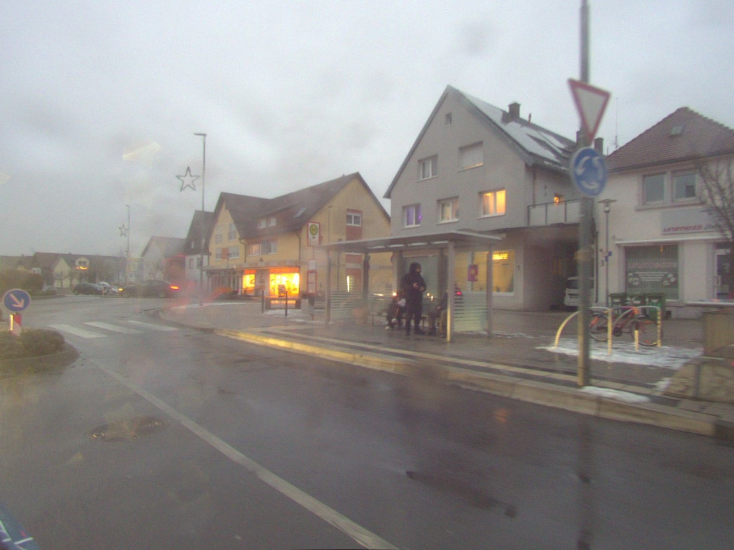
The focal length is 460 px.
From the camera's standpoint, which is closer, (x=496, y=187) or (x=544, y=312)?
(x=544, y=312)

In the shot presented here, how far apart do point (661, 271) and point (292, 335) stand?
16.8m

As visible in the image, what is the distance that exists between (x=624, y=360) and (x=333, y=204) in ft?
124

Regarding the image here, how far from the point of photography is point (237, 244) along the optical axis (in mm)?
52242

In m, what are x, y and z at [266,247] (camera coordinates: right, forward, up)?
(-10.35, 46.63, 2.78)

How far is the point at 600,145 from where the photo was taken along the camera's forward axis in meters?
5.58

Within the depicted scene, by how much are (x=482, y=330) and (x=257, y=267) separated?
1475 inches

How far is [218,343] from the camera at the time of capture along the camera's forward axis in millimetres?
10411

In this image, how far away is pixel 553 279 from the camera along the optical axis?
24858 mm

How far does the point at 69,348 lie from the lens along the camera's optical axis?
29.8 feet

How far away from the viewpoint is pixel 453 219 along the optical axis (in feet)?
89.0

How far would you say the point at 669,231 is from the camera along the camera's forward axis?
19149mm

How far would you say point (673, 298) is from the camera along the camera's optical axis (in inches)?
756

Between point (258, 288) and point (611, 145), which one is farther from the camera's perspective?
point (258, 288)

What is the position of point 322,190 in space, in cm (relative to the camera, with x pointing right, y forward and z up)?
(-466, 4778, 863)

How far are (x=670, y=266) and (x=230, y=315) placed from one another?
1791cm

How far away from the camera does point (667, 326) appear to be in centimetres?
988

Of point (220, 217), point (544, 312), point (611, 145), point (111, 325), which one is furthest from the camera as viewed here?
point (220, 217)

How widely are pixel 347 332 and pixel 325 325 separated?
1954mm

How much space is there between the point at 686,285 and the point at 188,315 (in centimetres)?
1968

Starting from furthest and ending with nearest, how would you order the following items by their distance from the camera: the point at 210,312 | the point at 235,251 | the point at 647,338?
1. the point at 235,251
2. the point at 210,312
3. the point at 647,338

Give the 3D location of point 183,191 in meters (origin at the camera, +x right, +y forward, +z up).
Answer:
(-9.09, 22.23, 4.00)

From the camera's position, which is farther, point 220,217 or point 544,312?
point 220,217
